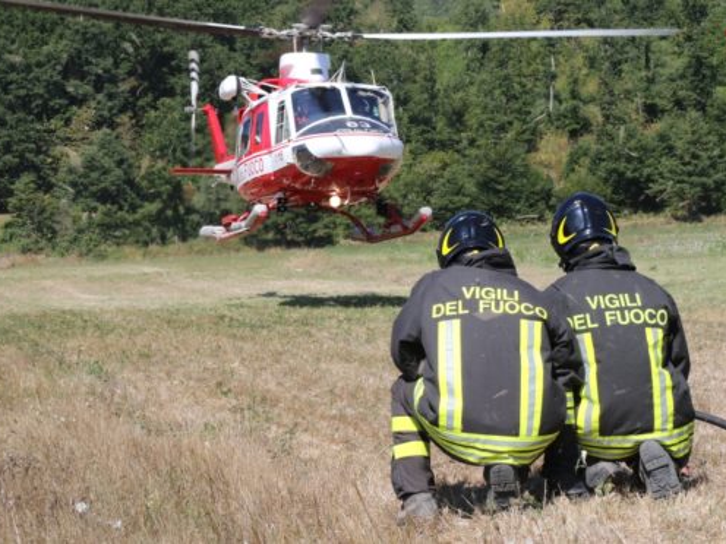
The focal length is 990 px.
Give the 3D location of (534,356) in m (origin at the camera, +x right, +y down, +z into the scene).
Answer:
(0.83, 0.41, 4.78)

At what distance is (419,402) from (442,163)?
57.8 m

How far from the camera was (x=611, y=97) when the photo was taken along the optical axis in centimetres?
7182

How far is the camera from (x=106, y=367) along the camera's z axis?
11.1 meters

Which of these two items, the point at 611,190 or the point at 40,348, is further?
the point at 611,190

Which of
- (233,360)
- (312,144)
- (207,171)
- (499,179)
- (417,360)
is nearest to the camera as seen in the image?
(417,360)

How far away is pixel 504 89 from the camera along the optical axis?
72391 mm

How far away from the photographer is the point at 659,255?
32.4m

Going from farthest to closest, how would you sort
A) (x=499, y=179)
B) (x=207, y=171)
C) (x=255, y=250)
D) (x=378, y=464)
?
(x=499, y=179)
(x=255, y=250)
(x=207, y=171)
(x=378, y=464)

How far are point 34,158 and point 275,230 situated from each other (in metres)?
37.5

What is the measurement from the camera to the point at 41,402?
7.88 metres

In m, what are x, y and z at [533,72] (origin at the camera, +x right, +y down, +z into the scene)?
(13.76, -16.12, 80.04)

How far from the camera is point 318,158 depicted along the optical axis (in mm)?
17370

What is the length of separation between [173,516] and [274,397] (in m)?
4.88

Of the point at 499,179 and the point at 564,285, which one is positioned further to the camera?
the point at 499,179

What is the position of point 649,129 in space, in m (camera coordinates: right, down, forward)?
(19.30, -9.62, 66.96)

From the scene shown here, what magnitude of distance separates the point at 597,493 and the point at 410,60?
74776mm

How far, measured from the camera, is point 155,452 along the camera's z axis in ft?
19.2

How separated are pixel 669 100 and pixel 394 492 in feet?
228

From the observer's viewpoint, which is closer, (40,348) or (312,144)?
(40,348)

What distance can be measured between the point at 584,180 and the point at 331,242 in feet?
68.4

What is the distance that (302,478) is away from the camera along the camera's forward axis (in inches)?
215

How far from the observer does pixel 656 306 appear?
527 centimetres
